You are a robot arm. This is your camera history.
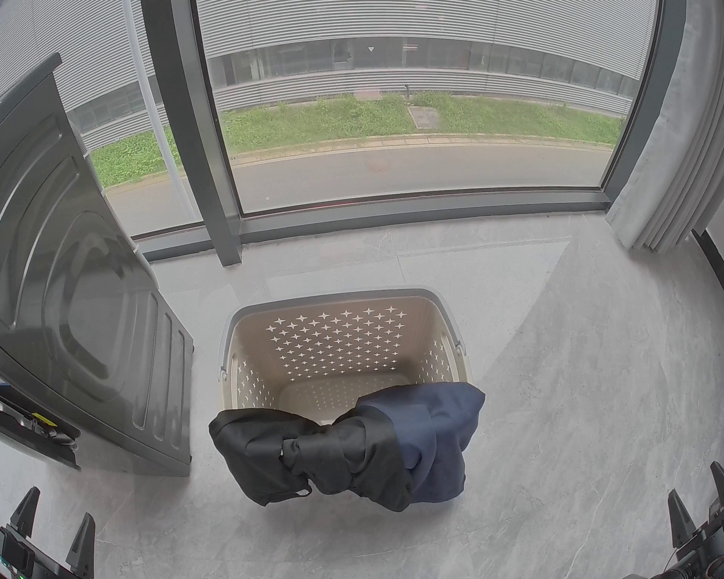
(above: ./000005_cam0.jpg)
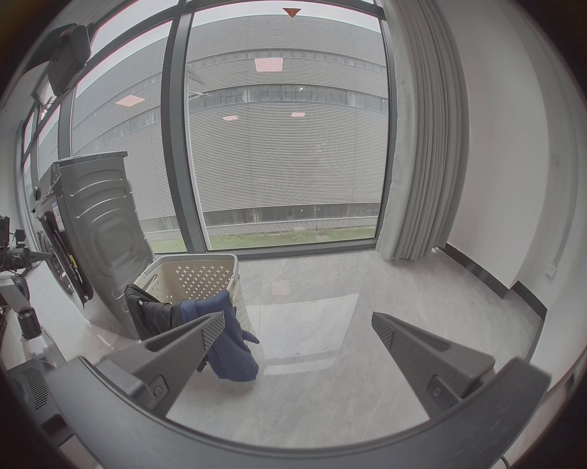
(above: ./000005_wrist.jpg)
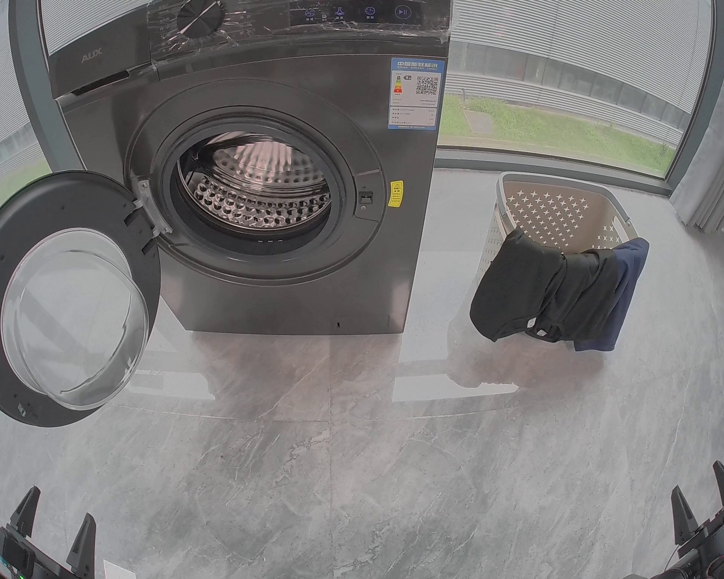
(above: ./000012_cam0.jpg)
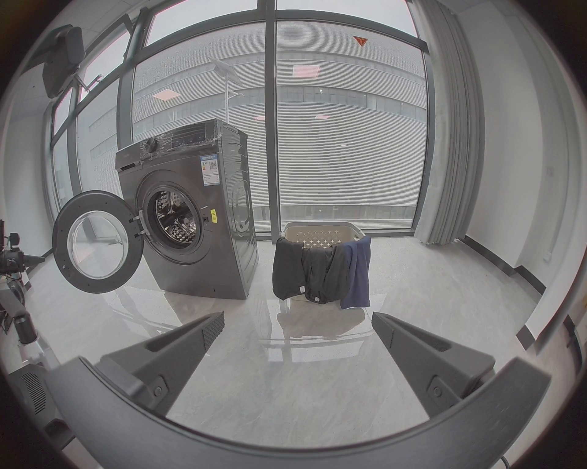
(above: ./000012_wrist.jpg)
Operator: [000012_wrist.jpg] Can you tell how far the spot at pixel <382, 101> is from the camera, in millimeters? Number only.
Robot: 1001
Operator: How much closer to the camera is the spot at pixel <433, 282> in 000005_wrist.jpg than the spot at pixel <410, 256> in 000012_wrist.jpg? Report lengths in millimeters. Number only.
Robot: 297
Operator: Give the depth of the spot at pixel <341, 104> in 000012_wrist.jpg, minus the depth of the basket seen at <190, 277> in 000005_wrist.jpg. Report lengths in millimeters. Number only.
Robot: 429
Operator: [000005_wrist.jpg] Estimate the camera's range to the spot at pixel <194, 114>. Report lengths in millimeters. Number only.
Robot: 761
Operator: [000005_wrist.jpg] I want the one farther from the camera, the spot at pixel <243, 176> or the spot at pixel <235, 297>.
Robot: spot at pixel <243, 176>
